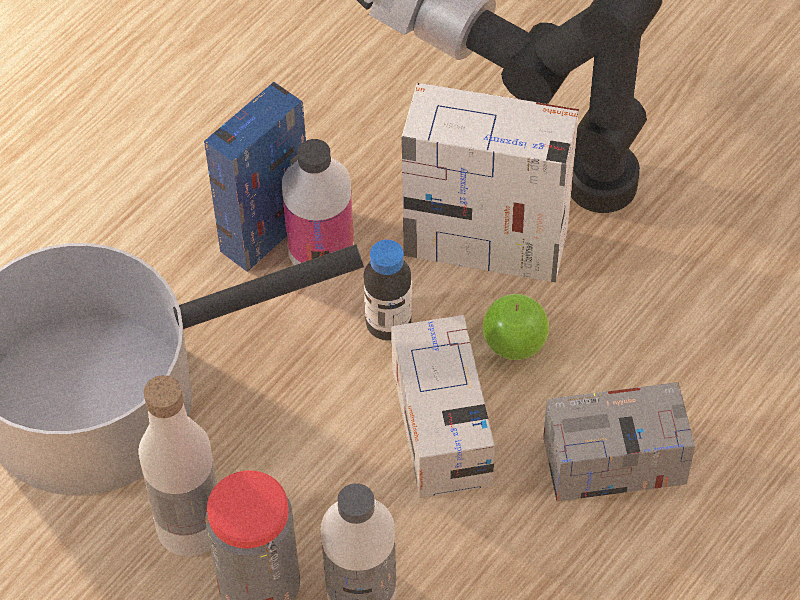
distance from camera to the bottle @ [316, 203] (m) = 1.89
nearer item, the box @ [442, 406] vs the spot at pixel [110, 27] = box @ [442, 406]
depth to the spot at pixel [700, 329] (m) = 1.94
the box @ [442, 406] distance from the bottle @ [316, 203] (m) = 0.23
the spot at pixel [617, 171] camera range (m) = 1.99
the spot at pixel [138, 346] range from camera (m) = 1.94
